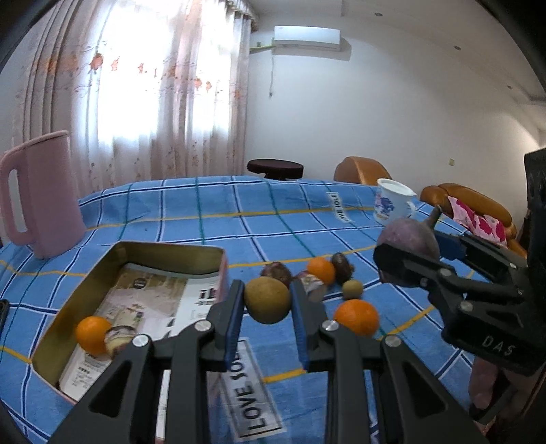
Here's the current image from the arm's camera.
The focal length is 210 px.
For the brownish-green round fruit at pixel x=268, y=301 and the white mug at pixel x=393, y=196 to be equally far from the camera by moving only the brownish-green round fruit at pixel x=268, y=301, should the brownish-green round fruit at pixel x=268, y=301 go toward the camera or away from the camera?
Options: toward the camera | away from the camera
away from the camera
If the arm must stay on the far side of the white mug at pixel x=393, y=196 from the brownish-green round fruit at pixel x=268, y=301, which side of the white mug at pixel x=393, y=196 should it be on, left or right?
Options: right | left
right
